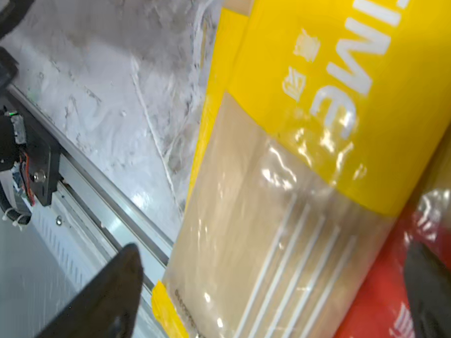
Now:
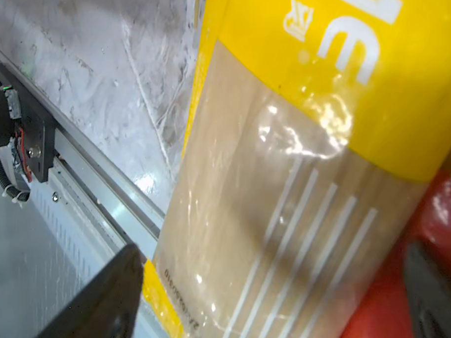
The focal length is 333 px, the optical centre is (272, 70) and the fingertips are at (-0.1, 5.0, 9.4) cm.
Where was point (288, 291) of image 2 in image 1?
[285, 306]
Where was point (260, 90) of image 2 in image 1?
[262, 137]
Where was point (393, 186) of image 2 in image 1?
[369, 218]
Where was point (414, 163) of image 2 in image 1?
[386, 199]
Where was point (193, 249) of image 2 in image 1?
[202, 270]
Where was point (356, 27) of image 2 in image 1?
[338, 95]
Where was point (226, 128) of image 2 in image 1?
[233, 166]
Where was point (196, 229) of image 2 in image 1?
[205, 252]
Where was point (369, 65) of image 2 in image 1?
[348, 125]
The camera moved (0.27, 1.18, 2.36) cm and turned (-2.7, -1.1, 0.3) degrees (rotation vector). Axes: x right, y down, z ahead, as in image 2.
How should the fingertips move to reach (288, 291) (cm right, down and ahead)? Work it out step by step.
Same point in image 1: (285, 306)
Lens distortion: small
With the camera's turn undone = (285, 306) rotated by (2.7, 1.1, -0.3) degrees = (292, 283)
Shift in y = 283 - 291 = -8 px, too small to triangulate
Depth ~ 9.9 cm
Right of the camera ~ 0.5 cm
Down from the camera ~ 6.2 cm
From the fingertips = (right, down, depth) - fingertips = (0.5, 6.2, 9.9) - (-0.1, 5.0, 9.4) = (0.6, 1.2, 0.5) cm
Would closing now pinch that exact spot? maybe
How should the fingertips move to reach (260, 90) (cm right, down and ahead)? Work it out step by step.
Same point in image 1: (262, 137)
Lens distortion: small, but non-square pixels can throw off triangulation
Depth ~ 9.8 cm
Right of the camera = (x - centre x) * depth / focal length = (260 - 272) * 9.8 / 333 = -0.4 cm
Down from the camera = (y - centre y) * depth / focal length = (90 - 70) * 9.8 / 333 = 0.6 cm
From the fingertips = (right, down, depth) - fingertips = (-0.4, 0.6, 9.8) - (-0.1, 5.0, 9.4) = (-0.3, -4.4, 0.4) cm
Would closing now pinch that exact spot? no
